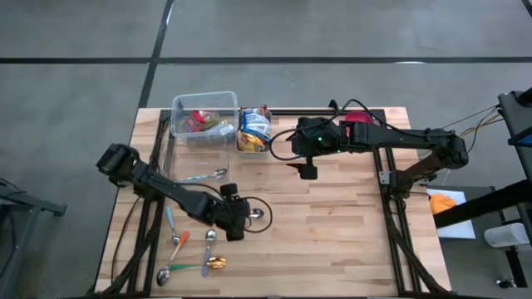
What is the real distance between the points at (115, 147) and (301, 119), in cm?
51.1
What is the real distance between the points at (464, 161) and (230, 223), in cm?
62.5
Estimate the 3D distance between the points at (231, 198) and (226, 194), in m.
0.03
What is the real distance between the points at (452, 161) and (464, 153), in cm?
4.0
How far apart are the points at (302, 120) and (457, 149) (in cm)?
40.6
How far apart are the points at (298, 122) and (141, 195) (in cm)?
58.5
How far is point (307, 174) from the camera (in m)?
0.76
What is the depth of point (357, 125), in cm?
67.3
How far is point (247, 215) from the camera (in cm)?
82.1
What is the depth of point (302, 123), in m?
0.79
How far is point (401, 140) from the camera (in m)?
0.65
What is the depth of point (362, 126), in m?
0.67
